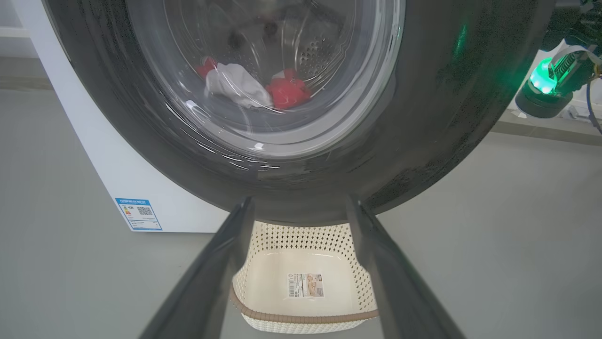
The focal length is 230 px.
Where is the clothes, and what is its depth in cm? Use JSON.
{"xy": [286, 92], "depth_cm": 42.8}
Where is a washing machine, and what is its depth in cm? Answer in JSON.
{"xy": [107, 165], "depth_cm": 41.1}
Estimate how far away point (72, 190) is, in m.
0.636
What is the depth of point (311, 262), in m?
0.573
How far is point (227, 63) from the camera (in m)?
0.409
